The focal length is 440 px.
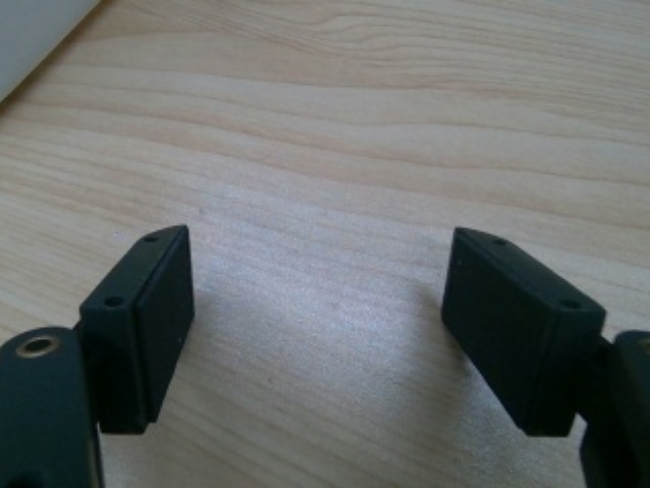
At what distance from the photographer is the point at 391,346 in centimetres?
10.5

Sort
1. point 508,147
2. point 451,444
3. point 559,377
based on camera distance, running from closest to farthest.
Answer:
point 559,377
point 451,444
point 508,147

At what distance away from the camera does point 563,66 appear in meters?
0.158

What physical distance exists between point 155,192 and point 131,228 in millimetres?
13

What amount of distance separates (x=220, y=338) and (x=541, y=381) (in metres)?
0.066

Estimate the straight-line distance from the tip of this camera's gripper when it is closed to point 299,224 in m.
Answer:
0.014

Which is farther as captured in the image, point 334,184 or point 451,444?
point 334,184

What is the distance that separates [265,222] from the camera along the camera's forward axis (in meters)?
0.118

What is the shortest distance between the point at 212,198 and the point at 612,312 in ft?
0.346

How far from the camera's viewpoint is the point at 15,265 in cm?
10.7

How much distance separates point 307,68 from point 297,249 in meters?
0.069

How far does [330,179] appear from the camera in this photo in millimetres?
127

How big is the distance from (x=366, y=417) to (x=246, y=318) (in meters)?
0.035

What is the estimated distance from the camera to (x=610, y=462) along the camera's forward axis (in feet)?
0.211

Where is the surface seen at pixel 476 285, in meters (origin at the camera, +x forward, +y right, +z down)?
(0.085, 0.028, 0.008)

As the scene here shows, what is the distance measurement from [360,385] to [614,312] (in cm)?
6.6

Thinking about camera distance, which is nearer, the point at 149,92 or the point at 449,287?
the point at 449,287

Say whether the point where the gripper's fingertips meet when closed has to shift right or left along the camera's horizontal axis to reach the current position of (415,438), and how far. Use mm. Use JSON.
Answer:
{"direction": "right", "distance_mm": 21}

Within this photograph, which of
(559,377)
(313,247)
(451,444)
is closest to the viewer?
(559,377)

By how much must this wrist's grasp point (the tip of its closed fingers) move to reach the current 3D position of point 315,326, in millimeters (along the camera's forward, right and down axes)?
(-7, 0, 13)

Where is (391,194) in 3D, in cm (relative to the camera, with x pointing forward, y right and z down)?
(12.6, 1.8, -1.4)

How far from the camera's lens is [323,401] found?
0.320 ft

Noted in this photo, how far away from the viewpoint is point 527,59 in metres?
0.158

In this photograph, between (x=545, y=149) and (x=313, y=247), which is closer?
(x=313, y=247)

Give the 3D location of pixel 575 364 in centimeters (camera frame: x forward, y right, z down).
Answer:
(6.9, 3.7, 1.8)

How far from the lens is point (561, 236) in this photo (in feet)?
0.405

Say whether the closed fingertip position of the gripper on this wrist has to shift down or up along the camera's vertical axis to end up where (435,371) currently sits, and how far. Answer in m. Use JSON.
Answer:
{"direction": "down", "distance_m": 0.022}
